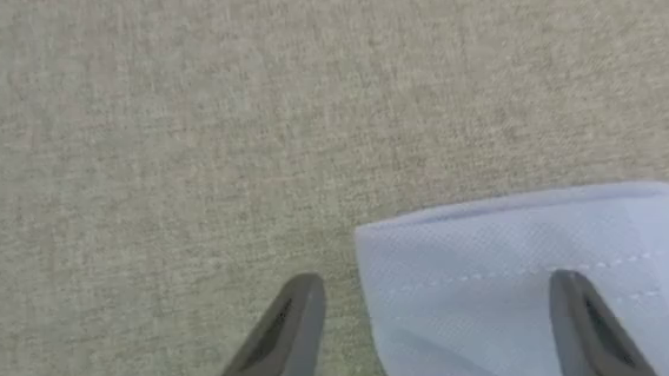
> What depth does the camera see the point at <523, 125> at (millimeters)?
119 mm
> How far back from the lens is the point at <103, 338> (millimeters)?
118 mm
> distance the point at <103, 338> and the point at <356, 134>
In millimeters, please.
65 mm
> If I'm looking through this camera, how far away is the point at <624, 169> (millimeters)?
114 mm
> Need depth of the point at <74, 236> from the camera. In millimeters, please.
124 mm
